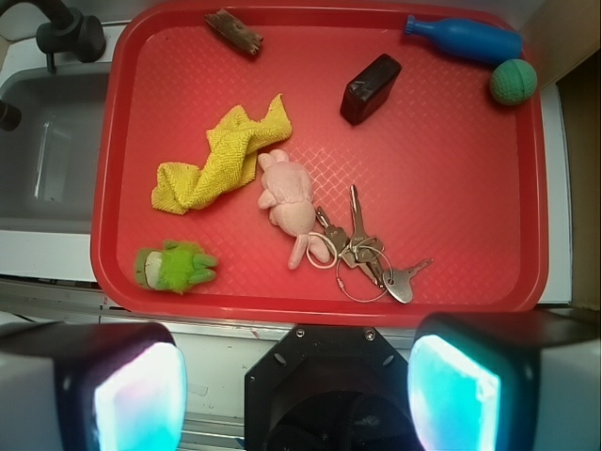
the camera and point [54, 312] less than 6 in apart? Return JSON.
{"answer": false}
